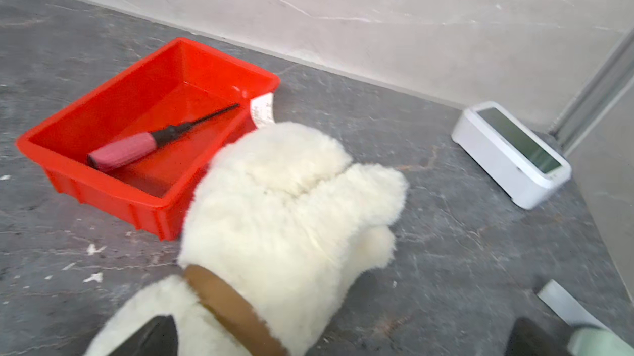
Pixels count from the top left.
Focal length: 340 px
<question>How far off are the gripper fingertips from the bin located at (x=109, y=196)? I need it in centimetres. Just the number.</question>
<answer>23.1</answer>
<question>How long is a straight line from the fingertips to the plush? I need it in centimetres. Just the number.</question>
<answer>14.1</answer>
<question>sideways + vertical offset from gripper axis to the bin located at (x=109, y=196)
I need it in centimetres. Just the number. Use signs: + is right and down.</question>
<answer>-17.1, 6.2</answer>
